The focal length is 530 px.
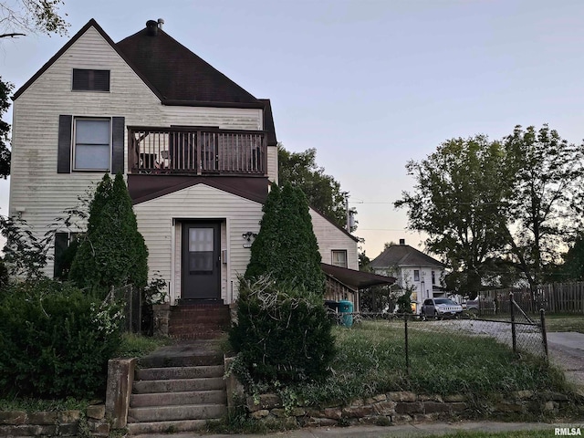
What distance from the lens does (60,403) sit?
688 cm

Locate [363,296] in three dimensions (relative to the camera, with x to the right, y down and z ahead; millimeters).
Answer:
(3744, 4030, 27469)

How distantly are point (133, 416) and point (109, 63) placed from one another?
36.1 feet

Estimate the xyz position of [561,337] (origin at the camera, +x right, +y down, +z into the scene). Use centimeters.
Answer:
(689, 302, 1342)

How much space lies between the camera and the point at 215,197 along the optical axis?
42.1 ft

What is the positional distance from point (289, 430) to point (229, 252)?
20.6 ft

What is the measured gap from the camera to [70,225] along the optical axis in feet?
44.0

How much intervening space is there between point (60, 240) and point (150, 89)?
4.87 m

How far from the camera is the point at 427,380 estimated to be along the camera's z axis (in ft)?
24.6

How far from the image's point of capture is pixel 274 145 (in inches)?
751

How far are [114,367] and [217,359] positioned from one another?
181 centimetres

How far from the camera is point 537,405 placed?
736 centimetres

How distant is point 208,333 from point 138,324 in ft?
4.82

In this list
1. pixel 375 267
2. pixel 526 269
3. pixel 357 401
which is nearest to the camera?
pixel 357 401

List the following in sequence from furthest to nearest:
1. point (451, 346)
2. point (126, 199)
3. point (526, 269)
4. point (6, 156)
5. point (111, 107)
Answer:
point (526, 269), point (6, 156), point (111, 107), point (126, 199), point (451, 346)

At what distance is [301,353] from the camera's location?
7359mm

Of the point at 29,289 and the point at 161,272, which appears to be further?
the point at 161,272

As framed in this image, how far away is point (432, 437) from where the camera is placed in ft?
20.7

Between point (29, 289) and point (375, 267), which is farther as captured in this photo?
point (375, 267)

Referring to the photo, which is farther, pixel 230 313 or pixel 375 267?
pixel 375 267

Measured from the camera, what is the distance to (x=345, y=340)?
8867 millimetres

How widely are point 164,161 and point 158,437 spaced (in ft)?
29.6

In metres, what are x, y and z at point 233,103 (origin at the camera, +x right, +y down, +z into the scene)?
(-1.73, -3.40, 15.48)
